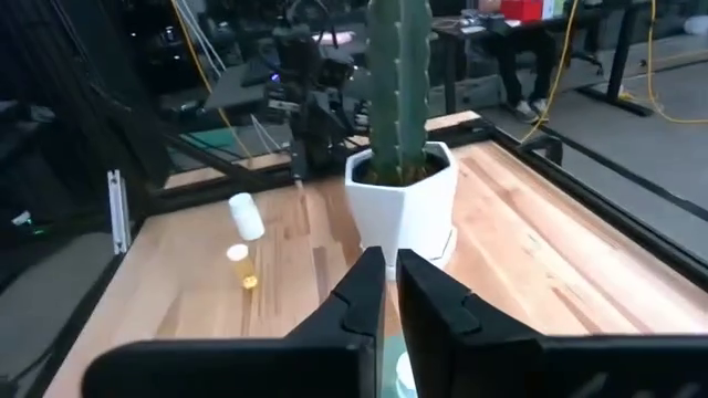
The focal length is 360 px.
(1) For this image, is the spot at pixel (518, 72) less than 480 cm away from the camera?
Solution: Yes
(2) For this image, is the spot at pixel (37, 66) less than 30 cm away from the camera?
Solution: No
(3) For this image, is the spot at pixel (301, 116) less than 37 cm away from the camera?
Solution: No
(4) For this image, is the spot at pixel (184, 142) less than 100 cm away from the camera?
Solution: Yes
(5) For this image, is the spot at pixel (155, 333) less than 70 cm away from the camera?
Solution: Yes
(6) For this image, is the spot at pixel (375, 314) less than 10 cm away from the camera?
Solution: Yes
